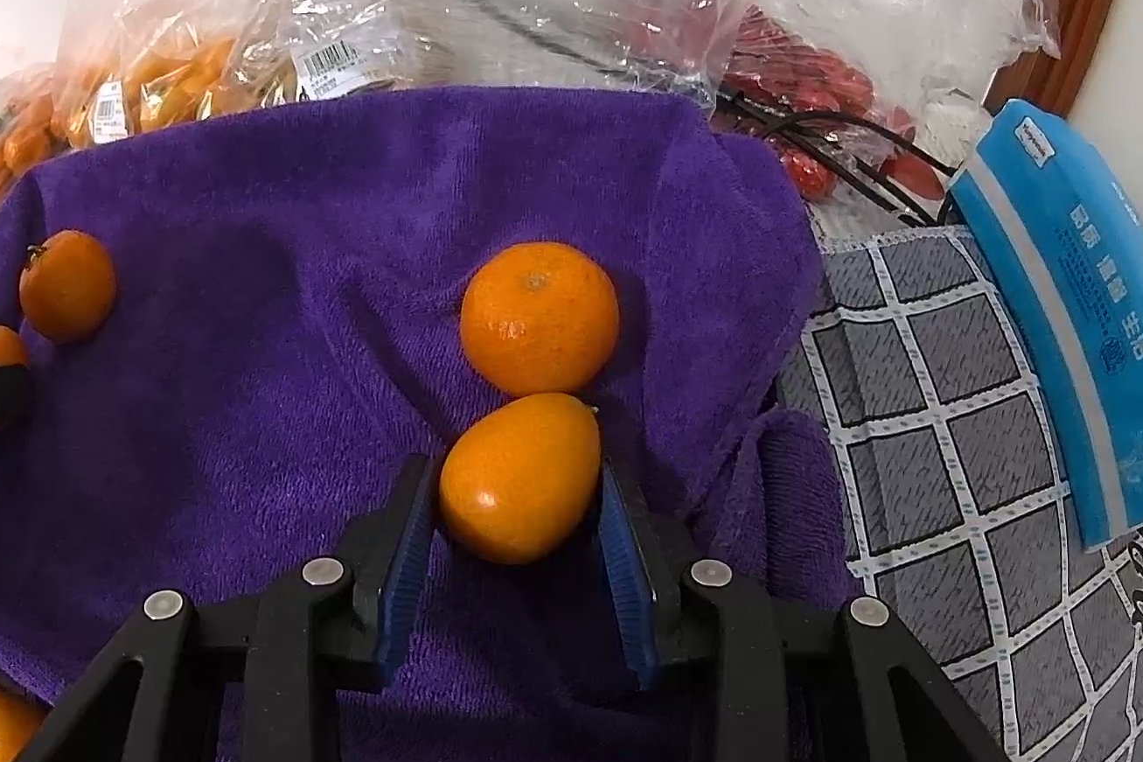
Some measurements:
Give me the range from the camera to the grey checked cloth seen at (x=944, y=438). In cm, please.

12.4 cm

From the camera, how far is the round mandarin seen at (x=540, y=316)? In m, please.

0.125 m

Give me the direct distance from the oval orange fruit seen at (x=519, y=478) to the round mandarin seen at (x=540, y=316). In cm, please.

4.0 cm

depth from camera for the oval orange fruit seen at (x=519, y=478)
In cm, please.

10.2 cm

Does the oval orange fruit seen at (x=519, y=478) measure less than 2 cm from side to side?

no

